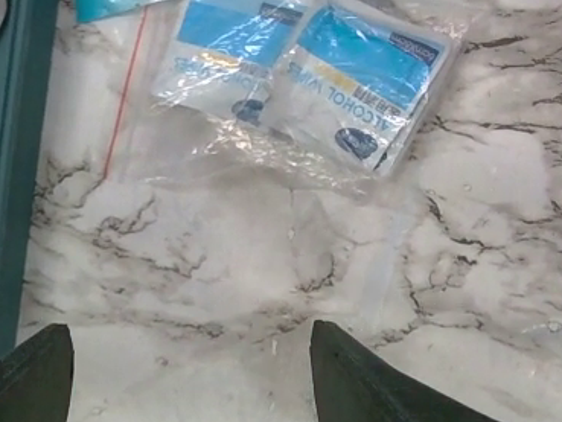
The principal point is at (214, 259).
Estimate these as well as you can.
Q: Find the packet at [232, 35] in the camera frame (x right, y down, z forward) and report its coordinates in inches.
A: 0.3, -3.2, 8.6
